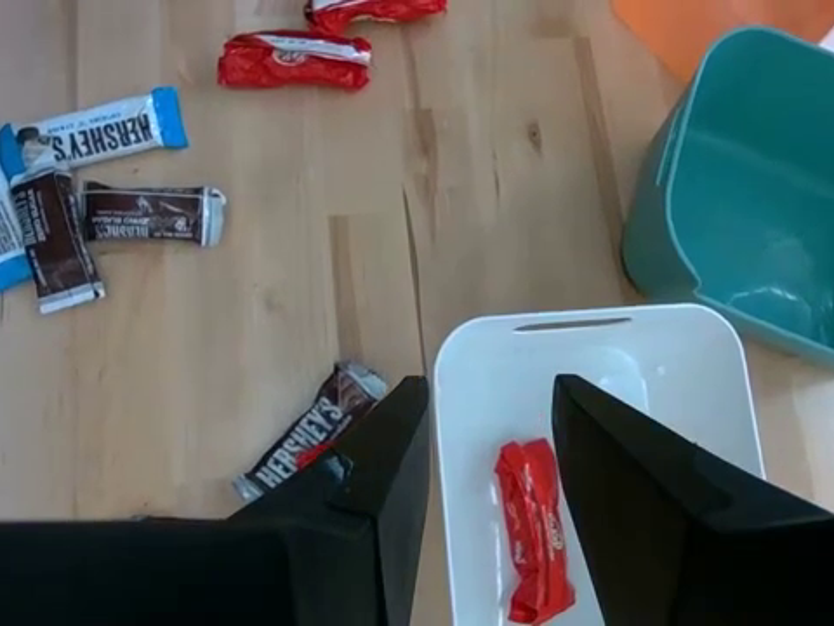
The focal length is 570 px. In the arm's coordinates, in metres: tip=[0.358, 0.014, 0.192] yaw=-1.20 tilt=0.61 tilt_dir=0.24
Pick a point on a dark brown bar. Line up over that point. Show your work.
Dark brown bar: pixel (308, 437)
Going straight down, the gripper lands at: (437, 433)
Offset right in the image ≈ -0.065 m
Offset up in the image ≈ -0.002 m
Image right, in the arm's axes = (cos(yaw), sin(yaw)) = (cos(-1.20), sin(-1.20)) = (0.362, -0.932)
Image up, in the arm's axes = (-sin(yaw), cos(yaw)) = (0.932, 0.362)
Move = offset right × image right + offset up × image up = -0.065 × (0.362, -0.932) + (-0.002) × (0.932, 0.362) = (-0.025, 0.060) m
New position = tip + move = (0.358, 0.014) + (-0.025, 0.060) = (0.333, 0.074) m
Distance to move = √((-0.025)² + 0.060²) = 0.065 m
Already lined up (within 0.02 m)? 0.065 ≥ 0.02, so no
